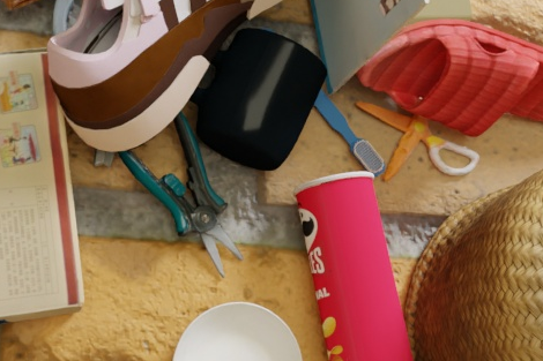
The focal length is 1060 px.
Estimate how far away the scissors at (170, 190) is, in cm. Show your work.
Edges: (126, 150), (221, 275)
Actual span across the view ≈ 12.9 cm
Apparent span = √((221 - 126)² + (275 - 150)²) = 157 px
Distance from the camera = focal length · actual span / apparent span = 1060 · 12.9 / 157 = 87.1 cm
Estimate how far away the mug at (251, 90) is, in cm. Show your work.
Edges: (289, 38), (224, 157)
Actual span across the view ≈ 11.3 cm
Apparent span = √((289 - 224)² + (157 - 38)²) = 136 px
Distance from the camera = focal length · actual span / apparent span = 1060 · 11.3 / 136 = 88.1 cm
